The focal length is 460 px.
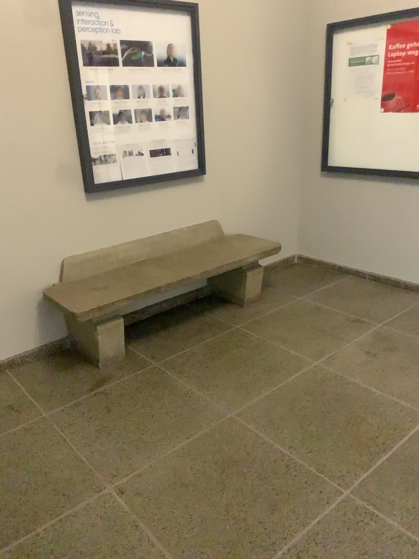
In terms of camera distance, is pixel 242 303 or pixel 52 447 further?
pixel 242 303

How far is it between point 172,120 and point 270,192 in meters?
1.19

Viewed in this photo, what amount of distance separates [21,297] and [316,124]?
2.73 m

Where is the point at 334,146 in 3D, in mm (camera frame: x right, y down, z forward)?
(1049, -1063, 3875)

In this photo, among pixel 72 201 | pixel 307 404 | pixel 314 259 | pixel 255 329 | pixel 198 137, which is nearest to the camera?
pixel 307 404

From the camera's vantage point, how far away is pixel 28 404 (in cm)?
250

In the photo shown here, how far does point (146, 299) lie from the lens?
111 inches

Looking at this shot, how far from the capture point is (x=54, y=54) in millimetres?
2641

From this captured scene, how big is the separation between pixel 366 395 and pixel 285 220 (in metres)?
2.18

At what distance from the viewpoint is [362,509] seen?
69.0 inches

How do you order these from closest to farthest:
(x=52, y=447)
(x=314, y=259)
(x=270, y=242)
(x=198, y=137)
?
1. (x=52, y=447)
2. (x=198, y=137)
3. (x=270, y=242)
4. (x=314, y=259)

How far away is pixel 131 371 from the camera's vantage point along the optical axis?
2773mm

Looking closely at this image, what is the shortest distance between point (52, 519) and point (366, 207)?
3141 millimetres

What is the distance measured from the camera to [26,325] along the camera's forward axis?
2.91m

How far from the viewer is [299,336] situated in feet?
10.0

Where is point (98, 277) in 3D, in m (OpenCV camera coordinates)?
(-0.72, 0.03, 3.01)

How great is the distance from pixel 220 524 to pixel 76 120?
7.52 feet

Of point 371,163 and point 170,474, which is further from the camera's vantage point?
point 371,163

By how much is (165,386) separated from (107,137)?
1.60m

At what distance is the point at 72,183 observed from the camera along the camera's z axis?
9.48 ft

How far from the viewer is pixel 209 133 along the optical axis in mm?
3506

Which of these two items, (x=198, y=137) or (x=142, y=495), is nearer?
(x=142, y=495)

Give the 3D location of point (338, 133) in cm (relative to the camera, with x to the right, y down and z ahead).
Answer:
(107, -115, 381)
